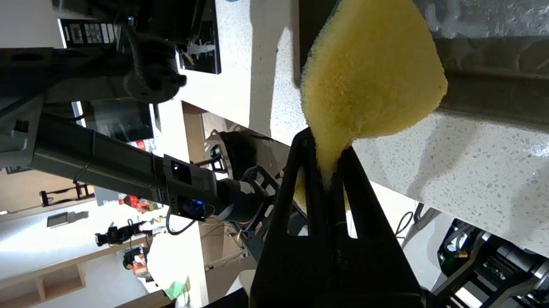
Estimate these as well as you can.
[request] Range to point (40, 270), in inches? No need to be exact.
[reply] About 116 in.
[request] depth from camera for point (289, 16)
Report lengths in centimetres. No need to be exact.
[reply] About 48 cm.
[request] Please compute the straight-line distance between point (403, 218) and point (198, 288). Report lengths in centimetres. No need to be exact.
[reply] About 103 cm.
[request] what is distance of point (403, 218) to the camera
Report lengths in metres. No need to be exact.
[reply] About 1.14 m.
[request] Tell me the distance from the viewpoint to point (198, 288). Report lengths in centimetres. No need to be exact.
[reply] About 157 cm.
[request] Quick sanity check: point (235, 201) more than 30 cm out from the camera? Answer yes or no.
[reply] Yes.
